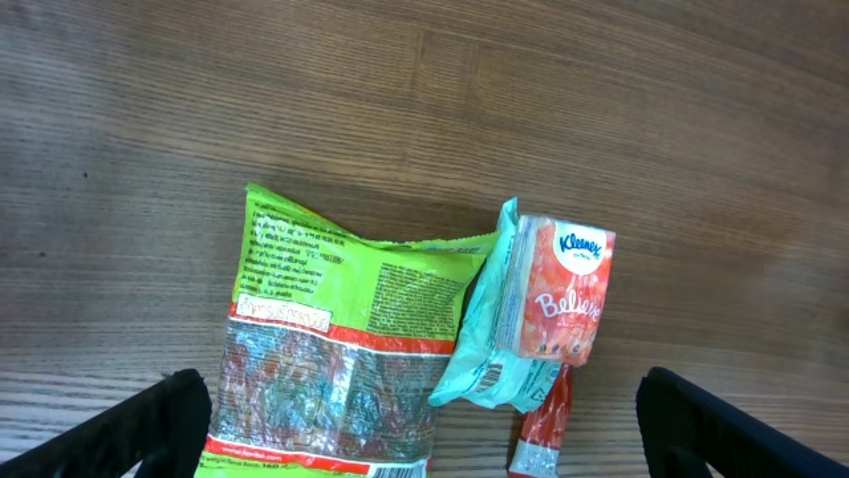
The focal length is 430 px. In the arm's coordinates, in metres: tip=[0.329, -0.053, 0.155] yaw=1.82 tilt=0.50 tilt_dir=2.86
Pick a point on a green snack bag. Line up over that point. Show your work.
Green snack bag: pixel (346, 304)
Spot straight below the gripper: (354, 294)
Offset right in the picture ≈ -0.004 m
Offset up in the picture ≈ -0.005 m
Picture right, in the arm's axes = (cos(yaw), sin(yaw)) = (cos(1.82), sin(1.82)) = (-0.247, 0.969)
Picture up, in the arm's axes = (-sin(yaw), cos(yaw)) = (-0.969, -0.247)
Move = offset right · picture right + offset up · picture up = -0.004 · (-0.247, 0.969) + (-0.005) · (-0.969, -0.247) = (0.006, -0.003) m
Goal = tip + move = (0.329, -0.053) + (0.006, -0.003) = (0.335, -0.056) m
Length of the move = √(0.006² + (-0.003)²) = 0.007 m
Already lined up (within 0.02 m)? 0.007 < 0.02, so yes
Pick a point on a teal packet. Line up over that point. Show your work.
Teal packet: pixel (491, 377)
Spot straight below the gripper: (354, 294)
Offset right in the picture ≈ 0.077 m
Offset up in the picture ≈ -0.050 m
Picture right, in the arm's axes = (cos(yaw), sin(yaw)) = (cos(1.82), sin(1.82)) = (-0.247, 0.969)
Picture up, in the arm's axes = (-sin(yaw), cos(yaw)) = (-0.969, -0.247)
Move = offset right · picture right + offset up · picture up = 0.077 · (-0.247, 0.969) + (-0.050) · (-0.969, -0.247) = (0.029, 0.087) m
Goal = tip + move = (0.329, -0.053) + (0.029, 0.087) = (0.358, 0.034) m
Length of the move = √(0.029² + 0.087²) = 0.092 m
Already lined up (within 0.02 m)? 0.092 ≥ 0.02, so no
